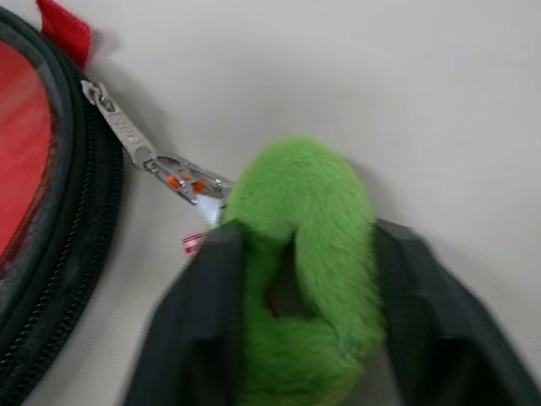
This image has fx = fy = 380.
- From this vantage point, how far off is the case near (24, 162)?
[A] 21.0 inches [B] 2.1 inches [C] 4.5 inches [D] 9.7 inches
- C
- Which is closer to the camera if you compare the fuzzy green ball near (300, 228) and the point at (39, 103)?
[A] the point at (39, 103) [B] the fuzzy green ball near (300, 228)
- B
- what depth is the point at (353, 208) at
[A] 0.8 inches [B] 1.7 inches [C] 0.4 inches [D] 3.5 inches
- D
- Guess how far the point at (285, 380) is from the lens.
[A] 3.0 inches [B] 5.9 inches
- A
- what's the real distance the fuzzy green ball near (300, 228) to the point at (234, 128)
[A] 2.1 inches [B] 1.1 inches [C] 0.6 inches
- A
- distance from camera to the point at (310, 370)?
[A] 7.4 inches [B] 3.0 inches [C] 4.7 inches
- B
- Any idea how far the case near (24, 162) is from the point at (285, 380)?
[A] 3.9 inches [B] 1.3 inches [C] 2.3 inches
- A
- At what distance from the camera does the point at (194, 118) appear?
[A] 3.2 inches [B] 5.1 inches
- B
